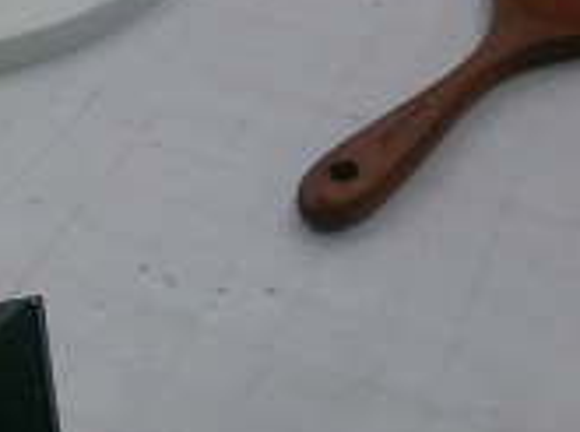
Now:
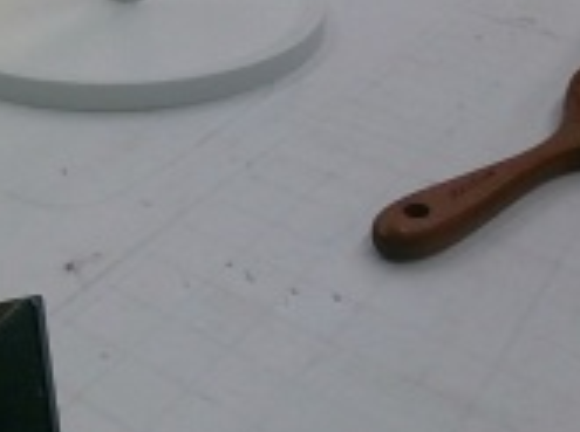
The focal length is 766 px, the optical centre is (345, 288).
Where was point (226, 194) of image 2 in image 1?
[126, 173]
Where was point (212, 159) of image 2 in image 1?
[102, 126]
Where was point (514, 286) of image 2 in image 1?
[462, 242]
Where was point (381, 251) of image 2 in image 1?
[310, 223]
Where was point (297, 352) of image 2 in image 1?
[235, 372]
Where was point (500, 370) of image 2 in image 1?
[458, 354]
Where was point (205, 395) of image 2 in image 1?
out of view
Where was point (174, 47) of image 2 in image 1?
out of view
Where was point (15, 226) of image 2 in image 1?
out of view
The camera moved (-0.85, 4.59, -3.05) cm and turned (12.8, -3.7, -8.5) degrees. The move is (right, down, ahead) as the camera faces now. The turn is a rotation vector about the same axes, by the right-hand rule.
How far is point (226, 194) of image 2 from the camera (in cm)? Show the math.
Match in image 1: (126, 173)
Lens distortion: small
Corrected for the turn = (126, 173) rotated by (-12.8, 3.7, 8.5) degrees = (187, 318)
Parallax in y = 318 − 194 = 124 px
Pixels from centre = 318 − 288 = 30 px
Depth = (focal length × move down − pixels from centre × move ahead) ÷ parallax = (766 × 4.59 − 30 × (-3.05)) ÷ 124 = (3515.94 − (-91.5)) ÷ 124 = 3607.44 ÷ 124 = 29.1 cm
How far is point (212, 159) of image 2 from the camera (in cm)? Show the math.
Match in image 1: (102, 126)
Lens distortion: small
Corrected for the turn = (102, 126) rotated by (-12.8, 3.7, 8.5) degrees = (174, 271)
Parallax in y = 271 − 159 = 112 px
Pixels from centre = 271 − 288 = -17 px
Depth = (focal length × move down − pixels from centre × move ahead) ÷ parallax = (766 × 4.59 − (-17) × (-3.05)) ÷ 112 = (3515.94 − 51.85) ÷ 112 = 3464.09 ÷ 112 = 30.9 cm
